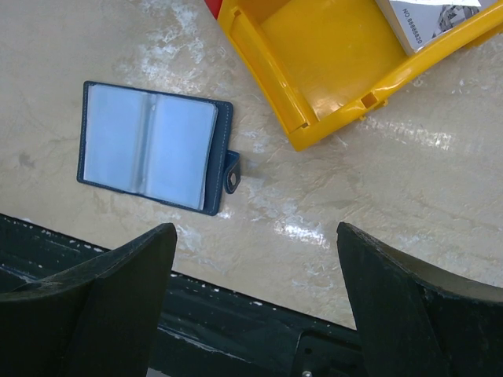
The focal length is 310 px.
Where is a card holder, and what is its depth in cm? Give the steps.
Location: (215, 180)
Opposite edges: (152, 199), (168, 93)
Apparent size = √((168 − 152)² + (199 − 93)²) = 107 px
Actual size ≈ 9.9 cm
Distance = focal length × actual size ÷ apparent size = 310 × 9.9 ÷ 107 = 28.7 cm
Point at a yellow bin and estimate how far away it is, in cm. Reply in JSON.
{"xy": [327, 60], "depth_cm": 24.7}
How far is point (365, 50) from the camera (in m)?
0.239
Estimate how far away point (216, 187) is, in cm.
27.9
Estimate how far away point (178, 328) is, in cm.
31.7
